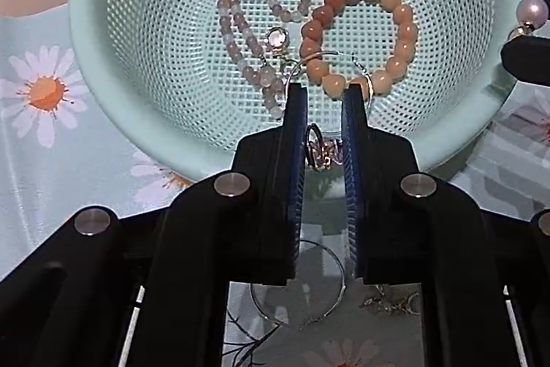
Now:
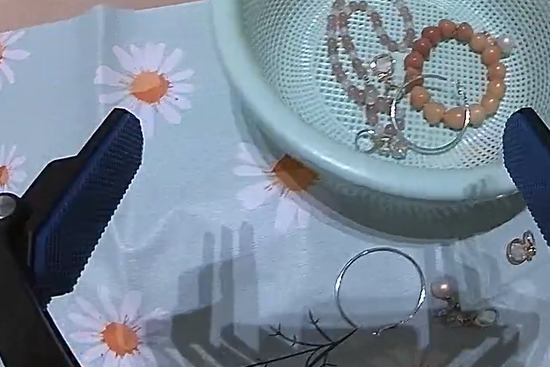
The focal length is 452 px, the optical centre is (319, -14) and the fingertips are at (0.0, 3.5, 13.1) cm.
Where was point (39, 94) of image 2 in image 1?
out of view
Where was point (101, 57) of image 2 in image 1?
out of view
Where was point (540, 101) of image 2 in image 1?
[455, 59]
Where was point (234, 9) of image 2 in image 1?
[91, 9]
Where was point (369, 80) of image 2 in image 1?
[264, 57]
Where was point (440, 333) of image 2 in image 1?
[369, 323]
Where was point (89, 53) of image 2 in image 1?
out of view
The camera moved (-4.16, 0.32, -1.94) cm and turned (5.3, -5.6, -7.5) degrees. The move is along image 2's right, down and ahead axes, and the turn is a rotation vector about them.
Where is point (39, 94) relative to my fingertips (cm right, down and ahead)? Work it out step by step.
Same point in image 1: out of view, so can't triangulate
Estimated depth ≈ 23.2 cm
Right of the camera ≈ -17.2 cm
Down from the camera ≈ 6.6 cm
Offset = (right, down, depth) - fingertips = (-17.2, 6.6, 23.2) - (0.0, 3.5, 13.1) = (-17.2, 3.1, 10.1) cm
Between the fingers? no
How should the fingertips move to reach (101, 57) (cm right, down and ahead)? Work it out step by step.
Same point in image 1: out of view, so can't triangulate
Estimated depth ≈ 24.4 cm
Right of the camera ≈ -13.0 cm
Down from the camera ≈ 4.2 cm
Offset = (right, down, depth) - fingertips = (-13.0, 4.2, 24.4) - (0.0, 3.5, 13.1) = (-13.0, 0.7, 11.3) cm
Between the fingers? no
